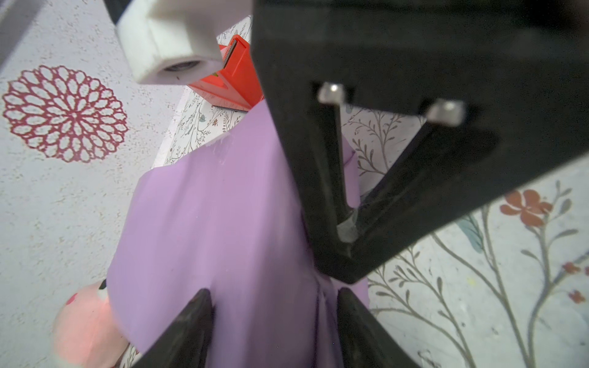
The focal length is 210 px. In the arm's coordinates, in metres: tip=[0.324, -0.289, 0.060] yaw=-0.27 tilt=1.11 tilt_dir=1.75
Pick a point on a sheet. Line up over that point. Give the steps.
Sheet: at (204, 223)
Going straight down, the gripper lands at: (275, 301)
Error right in the image ≈ -0.036 m
Error up in the image ≈ 0.037 m
Image right, in the arm's axes = (cos(yaw), sin(yaw)) = (cos(-0.27), sin(-0.27)) = (0.964, -0.267)
Image up, in the arm's axes = (-sin(yaw), cos(yaw)) = (0.267, 0.964)
Move = error right · image right + error up · image up = -0.036 · (0.964, -0.267) + 0.037 · (0.267, 0.964) = (-0.025, 0.045) m
Goal = tip + move = (0.324, -0.289) + (-0.025, 0.045) = (0.299, -0.244) m
Length of the move = √((-0.025)² + 0.045²) = 0.051 m
Lined up already (within 0.02 m)? 0.051 ≥ 0.02, so no
